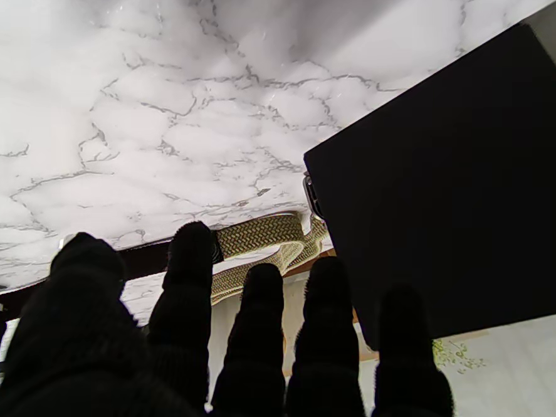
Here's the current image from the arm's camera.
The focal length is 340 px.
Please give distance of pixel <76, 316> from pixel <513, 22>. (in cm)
24.2 cm

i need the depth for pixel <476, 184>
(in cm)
19.8 cm

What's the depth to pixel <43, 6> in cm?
11.7 cm

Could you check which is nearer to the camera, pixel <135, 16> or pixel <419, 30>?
pixel <135, 16>

